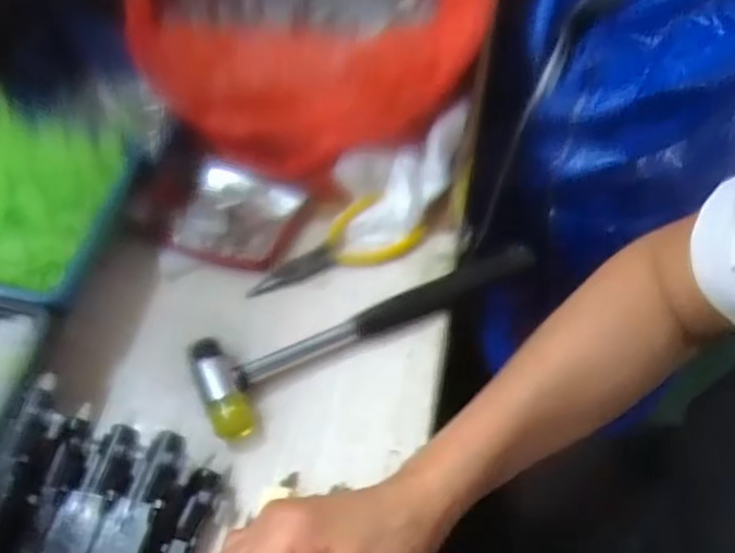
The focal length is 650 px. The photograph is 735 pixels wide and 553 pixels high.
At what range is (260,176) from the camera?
0.492 metres

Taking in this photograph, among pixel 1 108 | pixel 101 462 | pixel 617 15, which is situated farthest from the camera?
pixel 617 15

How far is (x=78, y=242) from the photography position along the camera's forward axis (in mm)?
423

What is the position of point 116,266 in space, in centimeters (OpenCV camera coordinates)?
(-17.6, -0.7, 45.5)

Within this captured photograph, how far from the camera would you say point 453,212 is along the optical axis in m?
0.470

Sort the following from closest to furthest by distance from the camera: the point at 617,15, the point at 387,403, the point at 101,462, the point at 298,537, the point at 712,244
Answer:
the point at 298,537 < the point at 712,244 < the point at 101,462 < the point at 387,403 < the point at 617,15

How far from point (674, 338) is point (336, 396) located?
19.7 cm

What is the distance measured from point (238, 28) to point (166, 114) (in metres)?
0.100

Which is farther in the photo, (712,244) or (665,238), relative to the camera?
(665,238)

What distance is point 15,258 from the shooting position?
0.406 meters

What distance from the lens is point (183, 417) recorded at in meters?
0.404

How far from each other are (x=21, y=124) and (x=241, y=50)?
170 mm

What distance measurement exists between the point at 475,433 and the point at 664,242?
16.1 cm

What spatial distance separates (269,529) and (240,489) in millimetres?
106

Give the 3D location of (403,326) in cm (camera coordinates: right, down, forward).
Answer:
(2.4, 3.2, 42.5)

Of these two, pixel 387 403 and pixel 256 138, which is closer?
pixel 387 403

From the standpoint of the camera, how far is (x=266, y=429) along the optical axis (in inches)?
15.49

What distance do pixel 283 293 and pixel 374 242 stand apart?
0.244 ft

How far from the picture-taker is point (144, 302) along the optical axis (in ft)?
1.479

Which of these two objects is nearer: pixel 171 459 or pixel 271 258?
pixel 171 459

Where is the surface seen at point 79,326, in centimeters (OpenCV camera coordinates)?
(-19.0, 3.3, 42.9)

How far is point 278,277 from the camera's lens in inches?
18.01

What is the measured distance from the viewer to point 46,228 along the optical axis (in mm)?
420
